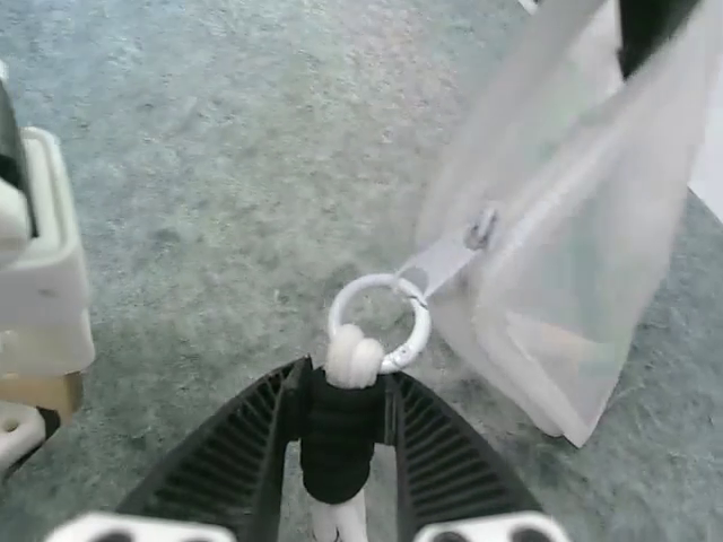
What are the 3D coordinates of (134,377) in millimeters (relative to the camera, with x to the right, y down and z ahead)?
(-99, 44, 213)

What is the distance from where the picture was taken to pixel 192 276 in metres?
0.244

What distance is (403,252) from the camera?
287 millimetres

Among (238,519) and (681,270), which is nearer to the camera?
(238,519)

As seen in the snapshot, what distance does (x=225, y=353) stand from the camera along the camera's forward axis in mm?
230

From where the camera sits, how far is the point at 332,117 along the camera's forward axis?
0.327 metres

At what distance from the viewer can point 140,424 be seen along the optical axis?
0.205 m

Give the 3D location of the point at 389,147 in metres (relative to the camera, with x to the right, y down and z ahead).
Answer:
(0.011, -0.080, 0.328)

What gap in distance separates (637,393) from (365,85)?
25.7cm

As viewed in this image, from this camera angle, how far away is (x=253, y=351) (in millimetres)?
233

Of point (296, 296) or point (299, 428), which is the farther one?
point (296, 296)

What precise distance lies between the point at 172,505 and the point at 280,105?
0.281 meters

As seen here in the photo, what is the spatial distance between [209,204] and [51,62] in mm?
124

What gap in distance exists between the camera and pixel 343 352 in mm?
126

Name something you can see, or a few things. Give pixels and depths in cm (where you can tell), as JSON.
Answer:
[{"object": "pale bead", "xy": [355, 356], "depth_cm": 12.5}, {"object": "slider", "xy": [484, 226]}, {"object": "metal ring", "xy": [377, 281]}]

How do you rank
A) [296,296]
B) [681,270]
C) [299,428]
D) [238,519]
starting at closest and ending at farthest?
[238,519]
[299,428]
[296,296]
[681,270]

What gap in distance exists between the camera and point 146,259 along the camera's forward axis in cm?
24.2

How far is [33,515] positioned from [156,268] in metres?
0.110
